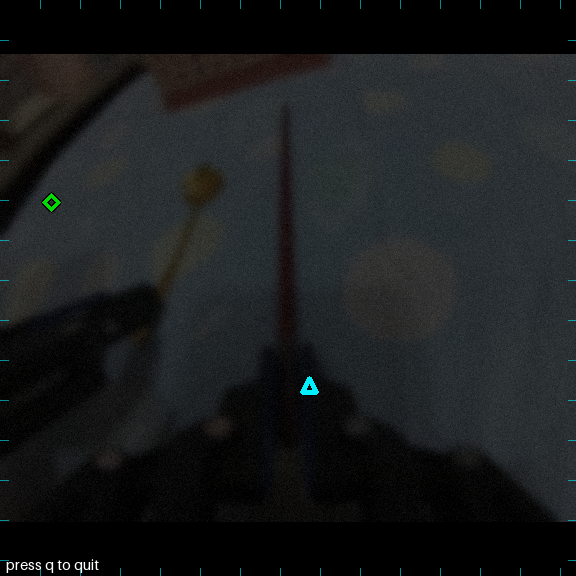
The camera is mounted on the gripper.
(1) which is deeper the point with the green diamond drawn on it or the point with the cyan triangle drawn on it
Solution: the point with the green diamond drawn on it
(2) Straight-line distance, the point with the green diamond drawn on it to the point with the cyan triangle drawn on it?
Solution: approx. 34.4 cm
